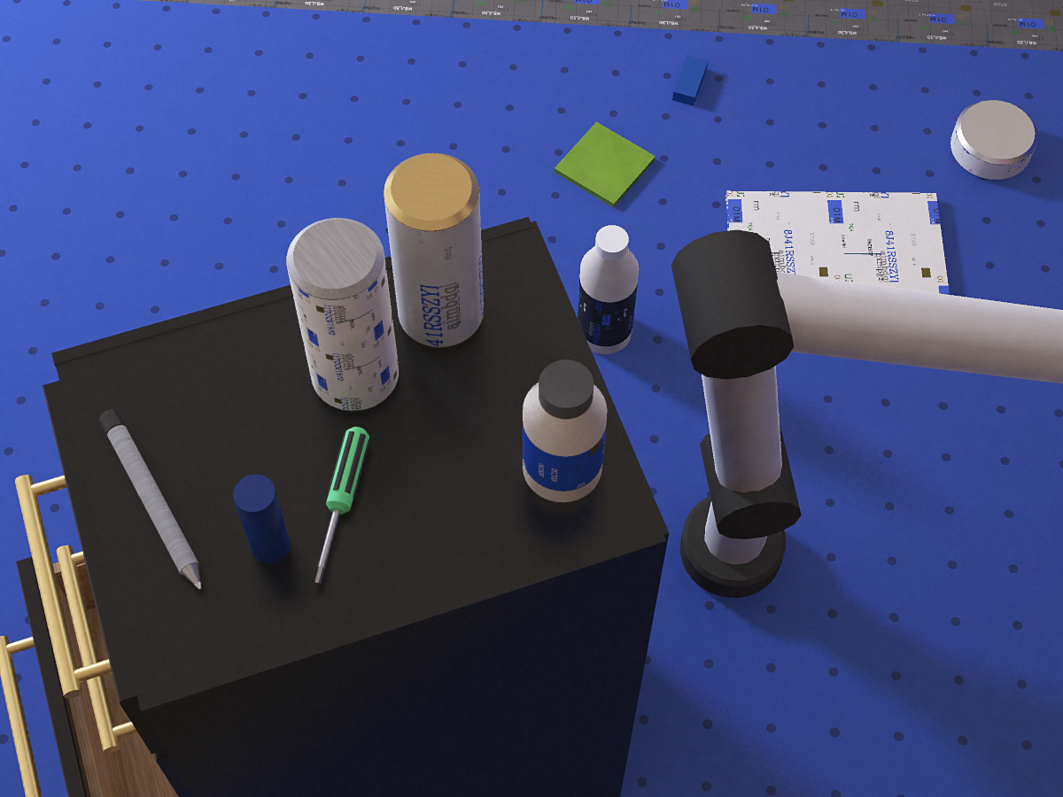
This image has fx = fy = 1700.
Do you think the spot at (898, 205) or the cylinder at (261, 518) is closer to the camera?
the cylinder at (261, 518)
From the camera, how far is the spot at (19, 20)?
1.88 m
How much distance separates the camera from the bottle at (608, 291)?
1.58 m
